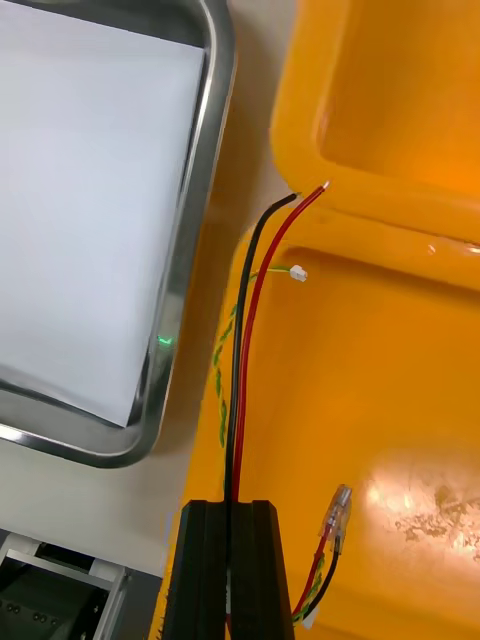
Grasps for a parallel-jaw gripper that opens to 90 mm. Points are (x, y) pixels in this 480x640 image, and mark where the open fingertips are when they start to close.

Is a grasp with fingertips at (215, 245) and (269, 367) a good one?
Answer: No

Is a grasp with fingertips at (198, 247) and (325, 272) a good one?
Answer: Yes

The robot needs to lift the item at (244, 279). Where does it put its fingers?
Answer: [[178, 290], [309, 327]]

